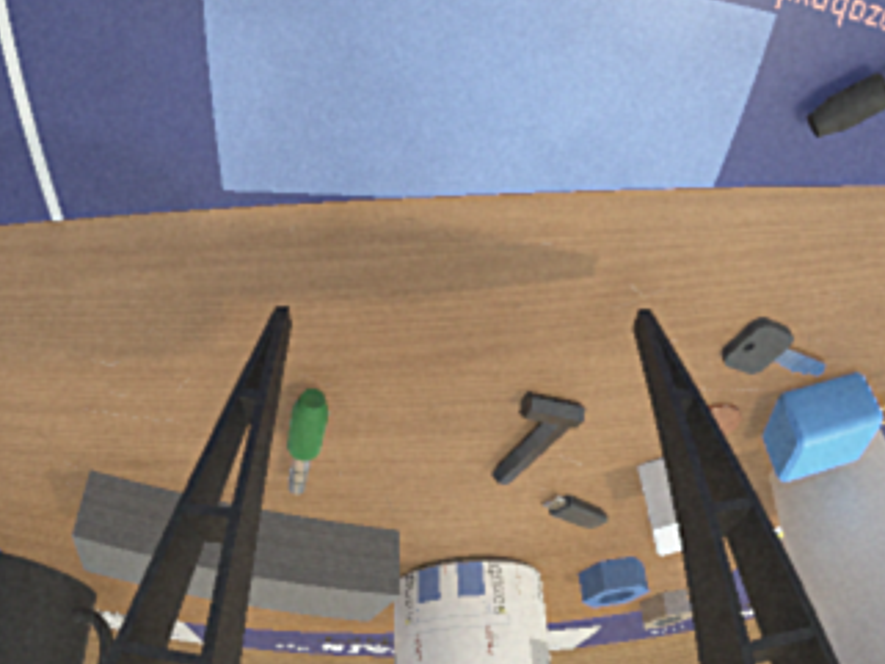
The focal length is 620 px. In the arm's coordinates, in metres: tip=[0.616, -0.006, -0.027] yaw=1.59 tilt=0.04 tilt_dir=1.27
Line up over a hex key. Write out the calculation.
Hex key: at (538, 436)
Going straight down, the gripper lands at: (460, 268)
Offset right in the picture ≈ 0.028 m
Offset up in the picture ≈ -0.067 m
Picture right, in the arm's axes = (cos(yaw), sin(yaw)) = (cos(1.59), sin(1.59)) = (-0.019, 1.000)
Picture up, in the arm's axes = (-sin(yaw), cos(yaw)) = (-1.000, -0.019)
Move = offset right × picture right + offset up × picture up = 0.028 × (-0.019, 1.000) + (-0.067) × (-1.000, -0.019) = (0.066, 0.029) m
Goal = tip + move = (0.616, -0.006) + (0.066, 0.029) = (0.682, 0.023) m
Length of the move = √(0.066² + 0.029²) = 0.072 m
Lined up before moving (within 0.02 m)? 0.072 ≥ 0.02, so no
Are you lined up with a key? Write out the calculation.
Key: at (765, 348)
Going straight down, the gripper lands at: (460, 268)
Offset right in the picture ≈ 0.092 m
Offset up in the picture ≈ -0.031 m
Picture right, in the arm's axes = (cos(yaw), sin(yaw)) = (cos(1.59), sin(1.59)) = (-0.019, 1.000)
Picture up, in the arm's axes = (-sin(yaw), cos(yaw)) = (-1.000, -0.019)
Move = offset right × picture right + offset up × picture up = 0.092 × (-0.019, 1.000) + (-0.031) × (-1.000, -0.019) = (0.029, 0.093) m
Goal = tip + move = (0.616, -0.006) + (0.029, 0.093) = (0.645, 0.087) m
Length of the move = √(0.029² + 0.093²) = 0.097 m
Lined up (within 0.02 m)? 0.097 ≥ 0.02, so no
